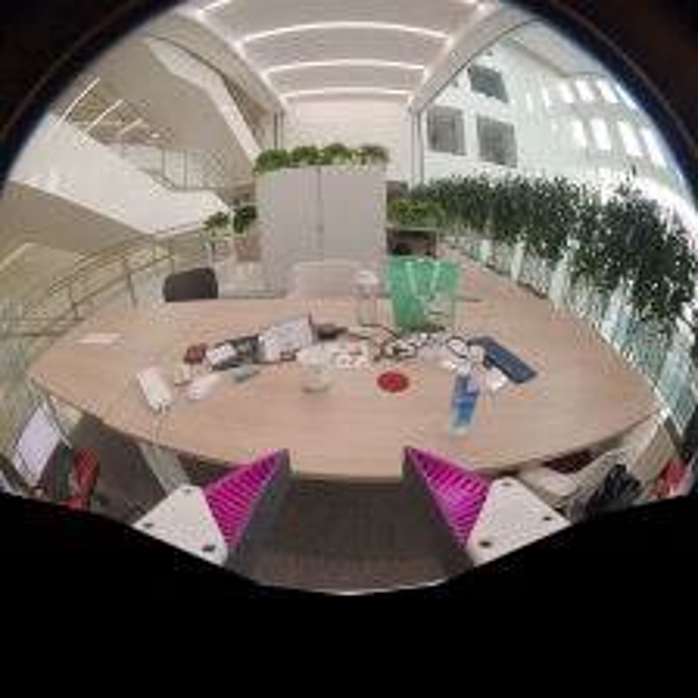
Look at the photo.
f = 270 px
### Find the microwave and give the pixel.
No microwave visible.

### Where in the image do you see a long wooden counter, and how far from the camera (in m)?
column 188, row 406, 0.645 m

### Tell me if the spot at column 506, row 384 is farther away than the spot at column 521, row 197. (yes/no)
No.

